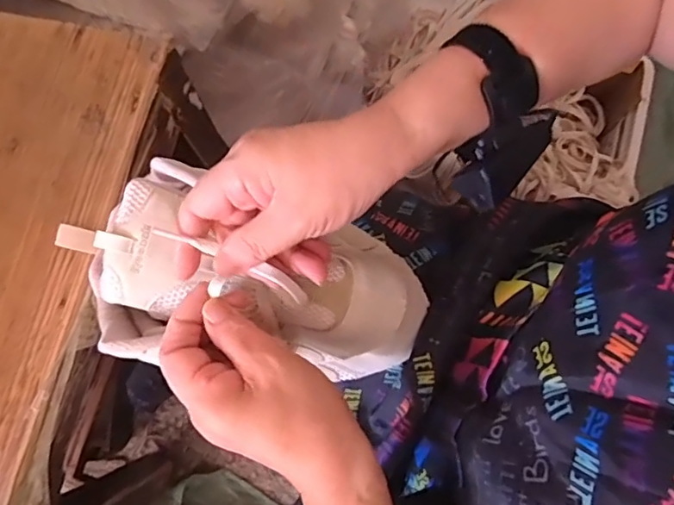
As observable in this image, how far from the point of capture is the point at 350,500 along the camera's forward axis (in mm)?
274

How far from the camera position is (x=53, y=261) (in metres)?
0.38

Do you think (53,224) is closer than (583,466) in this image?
No

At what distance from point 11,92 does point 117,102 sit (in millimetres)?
81

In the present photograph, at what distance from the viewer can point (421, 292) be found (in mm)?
403

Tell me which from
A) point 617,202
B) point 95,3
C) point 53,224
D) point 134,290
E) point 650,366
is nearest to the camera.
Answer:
point 650,366

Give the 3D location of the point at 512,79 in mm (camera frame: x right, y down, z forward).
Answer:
(98, -97, 303)

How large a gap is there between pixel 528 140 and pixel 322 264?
0.16 m

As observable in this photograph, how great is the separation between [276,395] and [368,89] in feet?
2.21

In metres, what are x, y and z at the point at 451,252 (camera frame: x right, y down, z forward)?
(0.087, 0.000, 0.411)

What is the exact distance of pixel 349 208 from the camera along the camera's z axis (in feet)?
0.94

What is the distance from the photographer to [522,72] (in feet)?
1.00

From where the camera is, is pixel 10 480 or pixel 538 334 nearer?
pixel 538 334

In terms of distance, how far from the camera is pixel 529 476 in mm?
260

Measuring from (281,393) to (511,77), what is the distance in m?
0.21

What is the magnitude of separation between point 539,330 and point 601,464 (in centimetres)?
7.3

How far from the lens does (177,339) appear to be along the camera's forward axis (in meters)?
0.31

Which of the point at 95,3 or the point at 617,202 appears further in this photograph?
the point at 617,202

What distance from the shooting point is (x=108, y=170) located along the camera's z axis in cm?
39.4

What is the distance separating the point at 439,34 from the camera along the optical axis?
2.486ft

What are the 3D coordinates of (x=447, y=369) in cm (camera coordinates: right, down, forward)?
(7.8, 8.3, 38.3)

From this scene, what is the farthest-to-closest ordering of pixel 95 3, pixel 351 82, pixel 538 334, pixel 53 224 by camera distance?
1. pixel 351 82
2. pixel 95 3
3. pixel 53 224
4. pixel 538 334

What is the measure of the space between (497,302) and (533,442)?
0.13 m
